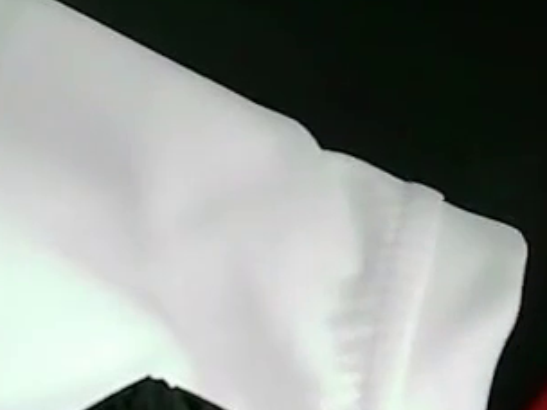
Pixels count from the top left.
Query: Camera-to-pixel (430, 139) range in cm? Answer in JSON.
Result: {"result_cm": 20.6}
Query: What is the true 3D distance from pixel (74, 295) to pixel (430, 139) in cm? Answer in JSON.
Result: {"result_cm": 9.4}
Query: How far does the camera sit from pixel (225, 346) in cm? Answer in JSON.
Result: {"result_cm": 19.4}
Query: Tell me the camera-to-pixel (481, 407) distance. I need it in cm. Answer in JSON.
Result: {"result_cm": 20.9}
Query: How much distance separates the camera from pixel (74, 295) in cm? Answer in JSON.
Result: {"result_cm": 18.8}
